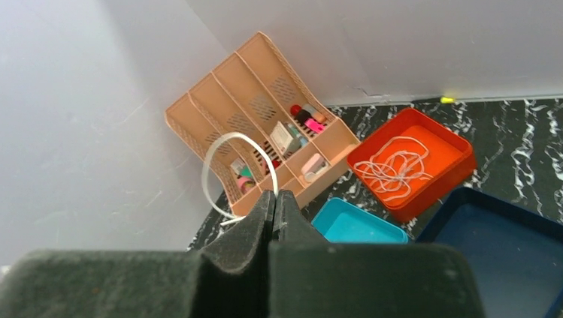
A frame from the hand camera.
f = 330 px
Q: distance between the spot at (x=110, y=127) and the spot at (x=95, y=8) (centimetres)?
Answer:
My estimate is 27.0cm.
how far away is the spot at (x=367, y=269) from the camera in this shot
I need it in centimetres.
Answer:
That's 3.2cm.
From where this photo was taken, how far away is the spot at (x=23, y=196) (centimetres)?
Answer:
Depth: 68.6cm.
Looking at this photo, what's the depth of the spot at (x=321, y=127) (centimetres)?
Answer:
It's about 87.6cm away.
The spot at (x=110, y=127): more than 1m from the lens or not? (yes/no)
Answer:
no
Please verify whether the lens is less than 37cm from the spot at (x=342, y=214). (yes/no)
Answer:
no
